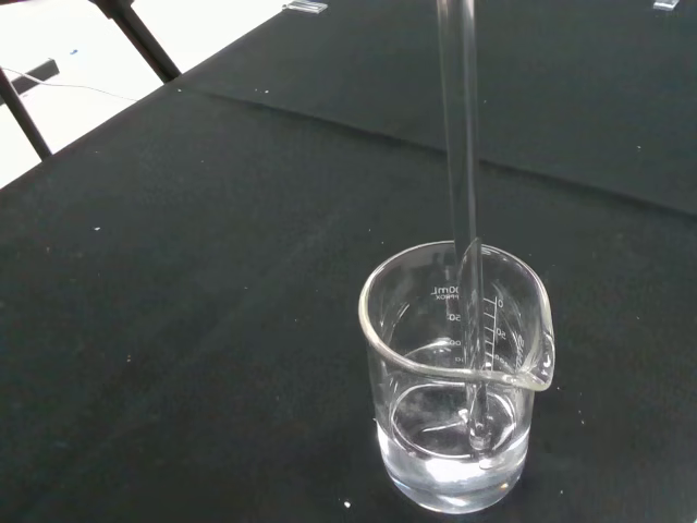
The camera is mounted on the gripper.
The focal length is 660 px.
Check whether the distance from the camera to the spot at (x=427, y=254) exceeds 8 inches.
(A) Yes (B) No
(A) Yes
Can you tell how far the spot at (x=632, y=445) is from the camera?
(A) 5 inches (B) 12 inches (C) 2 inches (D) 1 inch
(B) 12 inches
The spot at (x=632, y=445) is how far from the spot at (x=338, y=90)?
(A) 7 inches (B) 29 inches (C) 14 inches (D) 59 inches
(C) 14 inches
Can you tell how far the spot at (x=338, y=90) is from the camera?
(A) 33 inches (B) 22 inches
(B) 22 inches
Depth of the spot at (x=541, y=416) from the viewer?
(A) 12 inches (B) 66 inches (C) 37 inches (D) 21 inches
(A) 12 inches
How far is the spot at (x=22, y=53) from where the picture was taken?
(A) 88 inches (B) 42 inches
(A) 88 inches
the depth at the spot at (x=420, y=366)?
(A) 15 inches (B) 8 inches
(B) 8 inches
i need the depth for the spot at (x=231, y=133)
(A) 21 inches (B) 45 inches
(A) 21 inches
